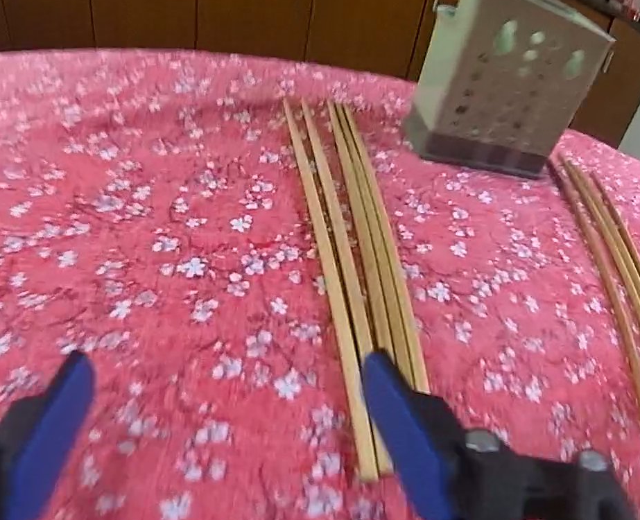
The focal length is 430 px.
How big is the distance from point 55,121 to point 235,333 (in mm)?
214

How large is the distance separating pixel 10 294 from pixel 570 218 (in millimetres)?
390

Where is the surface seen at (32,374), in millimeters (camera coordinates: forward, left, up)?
(144, 118, -50)

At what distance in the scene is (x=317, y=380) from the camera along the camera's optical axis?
0.179 metres

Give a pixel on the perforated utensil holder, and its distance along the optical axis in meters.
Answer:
(503, 75), 0.259 meters

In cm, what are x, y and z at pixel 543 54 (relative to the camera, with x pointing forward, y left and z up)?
(24.5, -16.5, 13.8)

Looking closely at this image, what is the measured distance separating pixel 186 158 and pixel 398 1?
1296 mm

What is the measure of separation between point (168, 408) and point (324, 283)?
9.7cm

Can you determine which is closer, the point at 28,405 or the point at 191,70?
the point at 28,405

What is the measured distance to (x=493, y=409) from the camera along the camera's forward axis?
185 millimetres

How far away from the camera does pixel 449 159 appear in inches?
12.34

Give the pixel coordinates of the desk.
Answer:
(25, 227)

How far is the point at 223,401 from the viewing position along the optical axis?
0.162 metres

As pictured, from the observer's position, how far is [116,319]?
17.3 cm

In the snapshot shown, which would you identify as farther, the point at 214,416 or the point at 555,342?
the point at 555,342

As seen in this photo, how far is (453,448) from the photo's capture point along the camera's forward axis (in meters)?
0.079

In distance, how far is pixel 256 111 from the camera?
0.999 feet

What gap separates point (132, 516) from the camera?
122 mm

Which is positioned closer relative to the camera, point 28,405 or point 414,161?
point 28,405
